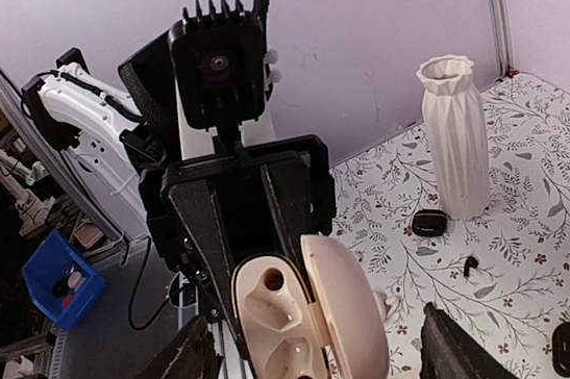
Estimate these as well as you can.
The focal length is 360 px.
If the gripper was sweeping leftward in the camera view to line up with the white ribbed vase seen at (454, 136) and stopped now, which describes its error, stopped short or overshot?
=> Overshot.
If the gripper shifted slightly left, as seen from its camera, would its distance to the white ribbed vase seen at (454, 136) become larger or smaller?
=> Larger.
